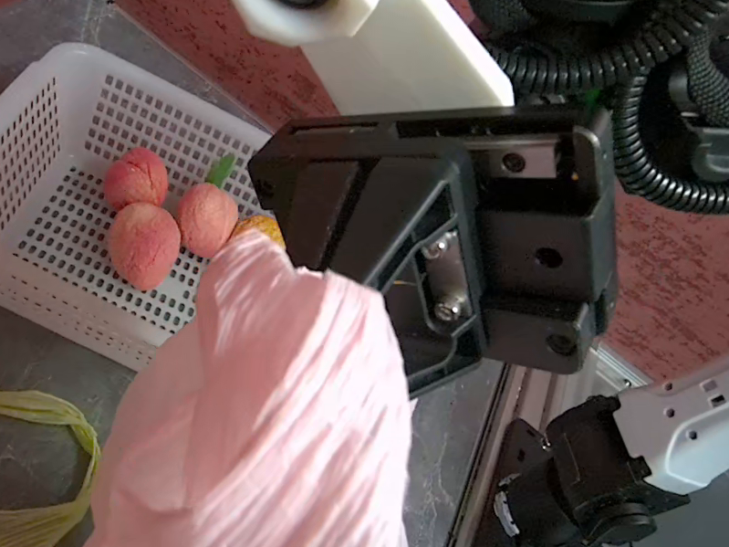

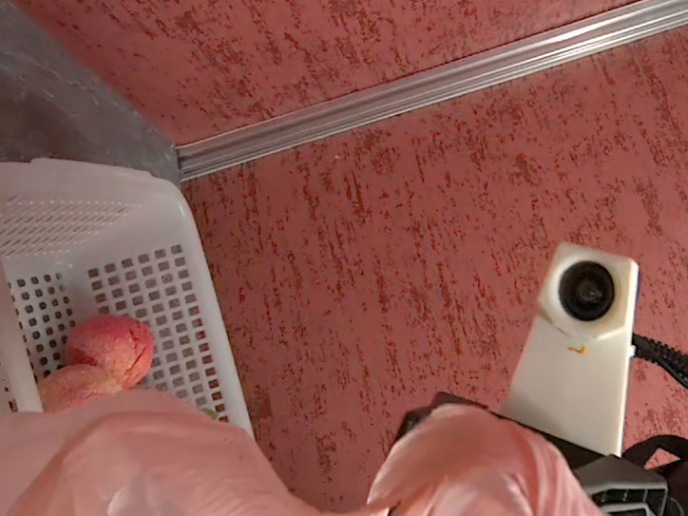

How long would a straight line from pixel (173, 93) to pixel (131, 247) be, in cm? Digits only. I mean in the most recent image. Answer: 29.9
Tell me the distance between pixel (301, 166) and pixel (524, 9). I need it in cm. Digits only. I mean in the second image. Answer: 35.7
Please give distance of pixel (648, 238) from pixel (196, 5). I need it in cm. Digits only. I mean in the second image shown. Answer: 58.7
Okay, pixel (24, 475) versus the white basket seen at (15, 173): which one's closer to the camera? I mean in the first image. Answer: pixel (24, 475)
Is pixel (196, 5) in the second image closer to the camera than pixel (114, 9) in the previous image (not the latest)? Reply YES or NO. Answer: YES
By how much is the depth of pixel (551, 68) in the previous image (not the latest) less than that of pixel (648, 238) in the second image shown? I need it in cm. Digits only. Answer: 56.5
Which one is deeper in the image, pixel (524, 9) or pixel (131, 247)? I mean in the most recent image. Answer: pixel (524, 9)
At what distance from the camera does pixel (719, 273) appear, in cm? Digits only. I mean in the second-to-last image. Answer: 78.8
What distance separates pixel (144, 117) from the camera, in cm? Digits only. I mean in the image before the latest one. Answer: 56.4
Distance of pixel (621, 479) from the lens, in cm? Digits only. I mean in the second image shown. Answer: 19.8
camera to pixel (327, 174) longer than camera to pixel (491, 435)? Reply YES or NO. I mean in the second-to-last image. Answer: NO
